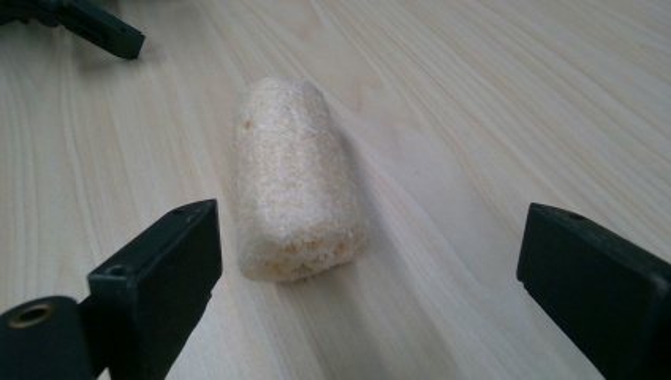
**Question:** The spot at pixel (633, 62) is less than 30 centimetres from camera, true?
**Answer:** yes

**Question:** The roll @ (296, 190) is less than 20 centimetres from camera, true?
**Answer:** yes

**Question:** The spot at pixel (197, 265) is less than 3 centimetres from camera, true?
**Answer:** no

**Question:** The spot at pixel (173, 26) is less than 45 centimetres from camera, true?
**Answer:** yes

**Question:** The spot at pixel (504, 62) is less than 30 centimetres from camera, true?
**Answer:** yes

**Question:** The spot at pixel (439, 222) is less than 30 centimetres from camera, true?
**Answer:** yes

